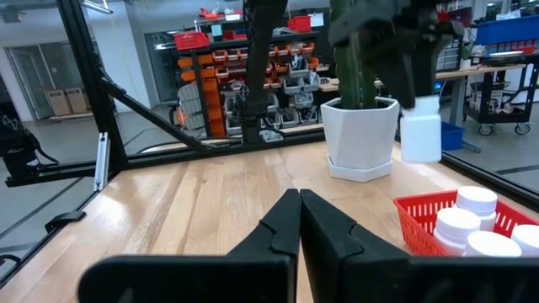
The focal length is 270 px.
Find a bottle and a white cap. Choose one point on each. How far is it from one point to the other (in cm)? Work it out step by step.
Bottle: pixel (419, 119), depth: about 29.0 cm
White cap: pixel (487, 244), depth: about 22.8 cm
Difference in the image plane: about 11.6 cm
Depth difference = 29.0 - 22.8 = 6.2 cm
Total distance = sqrt(difference in the image plane^2 + depth difference^2) = sqrt(11.6^2 + 6.2^2) = 13.2 cm
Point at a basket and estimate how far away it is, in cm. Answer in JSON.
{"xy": [418, 207], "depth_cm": 32.6}
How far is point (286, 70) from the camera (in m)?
2.360
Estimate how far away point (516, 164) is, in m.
2.170
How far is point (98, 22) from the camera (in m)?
4.387
